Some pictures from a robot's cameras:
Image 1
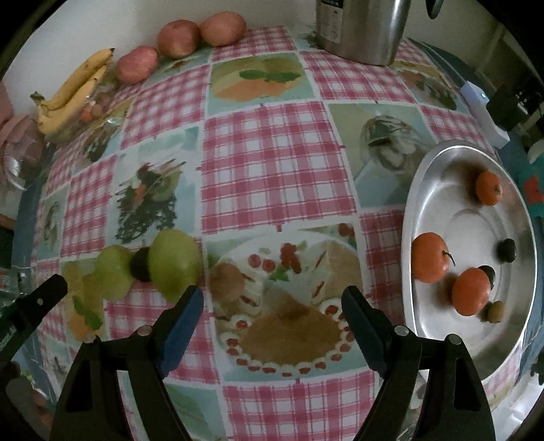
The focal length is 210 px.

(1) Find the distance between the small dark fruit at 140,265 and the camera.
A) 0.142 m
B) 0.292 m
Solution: A) 0.142 m
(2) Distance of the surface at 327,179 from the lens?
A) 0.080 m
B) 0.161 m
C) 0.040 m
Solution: B) 0.161 m
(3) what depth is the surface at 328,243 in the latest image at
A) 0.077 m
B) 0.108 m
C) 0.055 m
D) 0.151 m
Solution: D) 0.151 m
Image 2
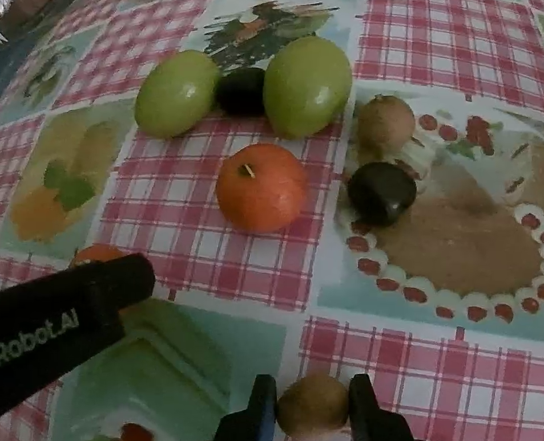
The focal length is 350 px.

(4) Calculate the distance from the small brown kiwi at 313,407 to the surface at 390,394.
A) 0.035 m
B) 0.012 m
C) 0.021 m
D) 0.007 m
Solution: A) 0.035 m
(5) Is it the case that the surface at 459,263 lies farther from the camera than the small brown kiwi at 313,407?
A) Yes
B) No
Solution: A) Yes
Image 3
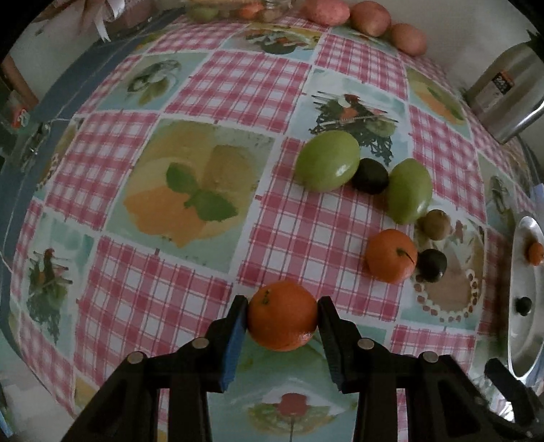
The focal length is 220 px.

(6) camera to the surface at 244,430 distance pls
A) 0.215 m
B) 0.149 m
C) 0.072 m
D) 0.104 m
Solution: D) 0.104 m
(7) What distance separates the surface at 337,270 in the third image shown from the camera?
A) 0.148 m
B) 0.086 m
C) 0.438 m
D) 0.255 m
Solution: A) 0.148 m
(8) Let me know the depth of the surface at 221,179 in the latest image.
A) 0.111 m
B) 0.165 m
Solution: B) 0.165 m
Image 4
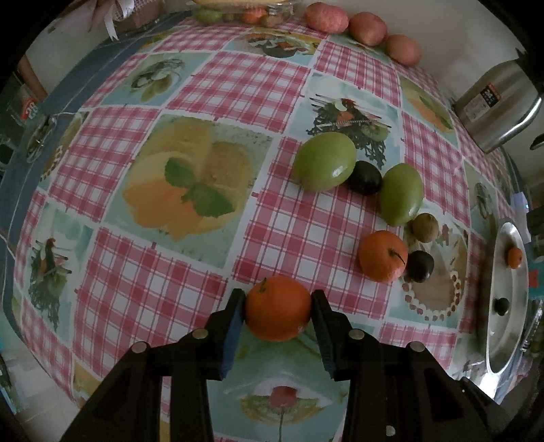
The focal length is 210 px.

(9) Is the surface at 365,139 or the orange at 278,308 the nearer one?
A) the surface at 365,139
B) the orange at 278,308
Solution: B) the orange at 278,308
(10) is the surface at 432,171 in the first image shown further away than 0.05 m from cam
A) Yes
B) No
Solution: A) Yes
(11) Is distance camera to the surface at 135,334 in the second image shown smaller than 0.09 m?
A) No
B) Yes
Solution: A) No
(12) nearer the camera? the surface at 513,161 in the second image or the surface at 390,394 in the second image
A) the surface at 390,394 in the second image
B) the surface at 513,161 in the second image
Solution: A) the surface at 390,394 in the second image
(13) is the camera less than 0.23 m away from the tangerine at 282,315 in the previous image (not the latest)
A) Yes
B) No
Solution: A) Yes
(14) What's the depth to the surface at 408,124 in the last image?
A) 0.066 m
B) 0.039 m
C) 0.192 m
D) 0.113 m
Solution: C) 0.192 m
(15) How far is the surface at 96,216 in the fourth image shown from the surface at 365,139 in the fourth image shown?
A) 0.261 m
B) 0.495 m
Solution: A) 0.261 m
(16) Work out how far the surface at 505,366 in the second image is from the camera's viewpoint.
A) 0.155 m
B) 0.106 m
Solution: B) 0.106 m
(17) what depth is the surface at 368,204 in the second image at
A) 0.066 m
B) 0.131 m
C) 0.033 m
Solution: B) 0.131 m
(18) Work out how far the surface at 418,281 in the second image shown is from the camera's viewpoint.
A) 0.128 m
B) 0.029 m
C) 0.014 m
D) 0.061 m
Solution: A) 0.128 m
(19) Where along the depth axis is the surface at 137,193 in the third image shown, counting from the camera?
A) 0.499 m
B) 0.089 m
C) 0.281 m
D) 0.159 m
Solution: D) 0.159 m
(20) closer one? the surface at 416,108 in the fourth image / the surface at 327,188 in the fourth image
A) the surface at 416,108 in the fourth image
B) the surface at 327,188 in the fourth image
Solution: B) the surface at 327,188 in the fourth image
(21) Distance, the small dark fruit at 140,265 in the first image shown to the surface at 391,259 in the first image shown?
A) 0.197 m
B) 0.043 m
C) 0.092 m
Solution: A) 0.197 m
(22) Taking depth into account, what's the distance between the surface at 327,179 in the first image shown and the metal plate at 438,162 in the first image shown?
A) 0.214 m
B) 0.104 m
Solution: B) 0.104 m
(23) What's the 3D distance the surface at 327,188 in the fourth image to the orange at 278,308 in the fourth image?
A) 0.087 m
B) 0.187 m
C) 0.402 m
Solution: A) 0.087 m
